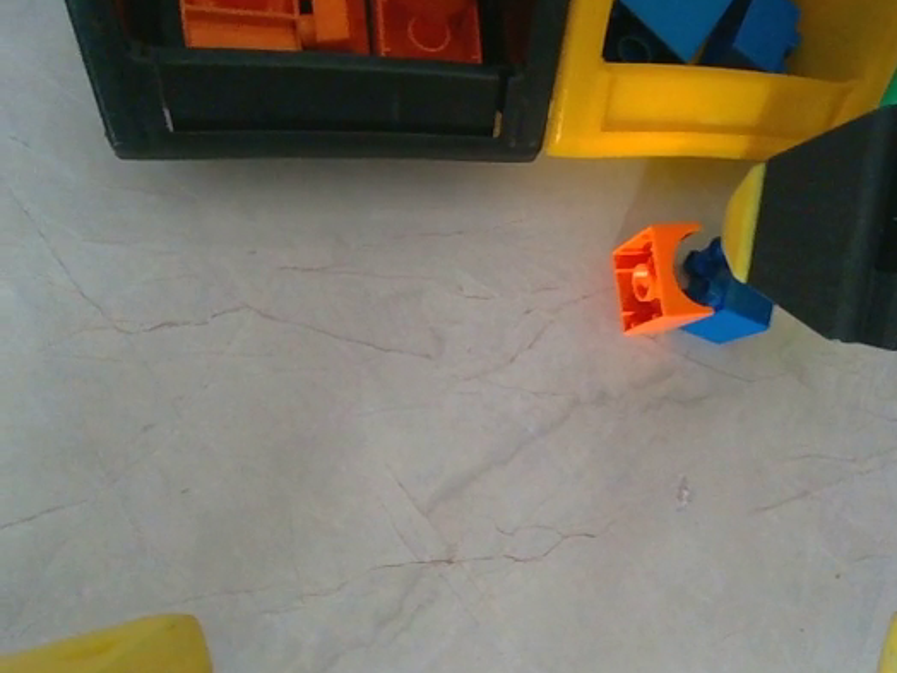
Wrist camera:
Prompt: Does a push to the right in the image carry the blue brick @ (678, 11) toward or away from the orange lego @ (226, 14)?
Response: away from

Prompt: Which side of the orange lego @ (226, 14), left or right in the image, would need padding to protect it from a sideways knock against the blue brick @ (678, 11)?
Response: right

